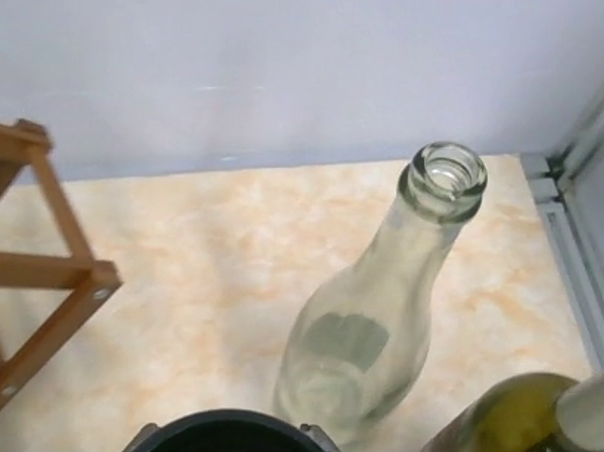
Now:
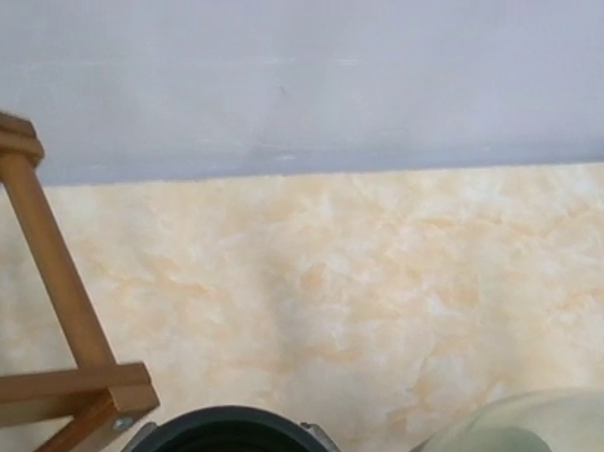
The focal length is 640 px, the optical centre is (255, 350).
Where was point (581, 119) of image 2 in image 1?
[443, 125]
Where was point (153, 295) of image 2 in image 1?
[130, 255]
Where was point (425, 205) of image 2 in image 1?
[330, 190]
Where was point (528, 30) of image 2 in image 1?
[384, 62]
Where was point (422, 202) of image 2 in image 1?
[328, 188]
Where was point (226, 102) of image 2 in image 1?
[179, 118]
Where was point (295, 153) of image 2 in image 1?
[234, 155]
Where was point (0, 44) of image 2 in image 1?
[22, 81]
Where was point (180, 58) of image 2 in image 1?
[144, 88]
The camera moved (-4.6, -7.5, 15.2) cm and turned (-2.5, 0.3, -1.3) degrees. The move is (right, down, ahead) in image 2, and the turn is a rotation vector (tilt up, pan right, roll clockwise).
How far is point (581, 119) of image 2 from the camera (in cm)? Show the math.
In image 1: (443, 125)
Lens distortion: small
Corrected for the turn = (443, 125) rotated by (2.5, -0.3, 1.3) degrees = (448, 98)
Parallax in x = 448 - 581 = -133 px
Pixels from centre = 448 - 255 = 193 px
Depth = (focal length · move right - pixels from centre · move ahead) / parallax = (640 · (-4.6) - 193 · 15.2) / (-133) = (-2944 - 2933.6) / (-133) = -5877.6 / (-133) = 44.2 cm
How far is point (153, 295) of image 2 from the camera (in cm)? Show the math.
In image 1: (130, 255)
Lens distortion: small
Corrected for the turn = (130, 255) rotated by (2.5, -0.3, 1.3) degrees = (128, 223)
Parallax in y = 223 - 295 = -72 px
Pixels from centre = 223 - 350 = -127 px
Depth = (focal length · move down - pixels from centre · move ahead) / parallax = (640 · (-7.5) - (-127) · 15.2) / (-72) = (-4800 - (-1930.4)) / (-72) = -2869.6 / (-72) = 39.9 cm
